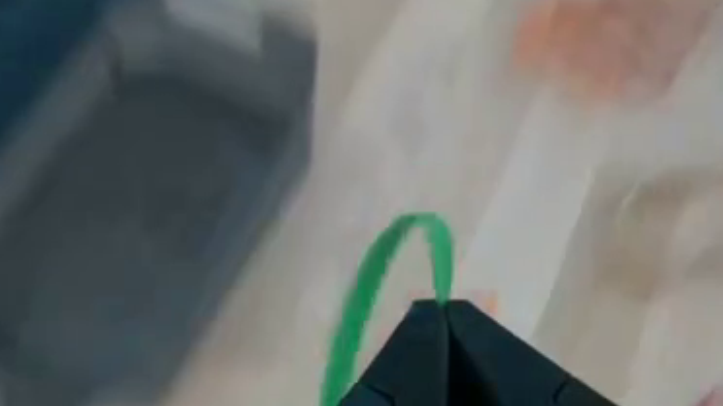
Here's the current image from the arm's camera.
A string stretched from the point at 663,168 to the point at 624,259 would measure 61 millimetres.
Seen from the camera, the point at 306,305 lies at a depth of 314 millimetres.
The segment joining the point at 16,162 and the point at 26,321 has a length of 90 millimetres.
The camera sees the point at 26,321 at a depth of 308 millimetres.
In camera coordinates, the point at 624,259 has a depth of 323 millimetres.
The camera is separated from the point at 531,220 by 332 millimetres.
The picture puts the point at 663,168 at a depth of 344 millimetres.
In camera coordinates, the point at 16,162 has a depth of 343 millimetres.
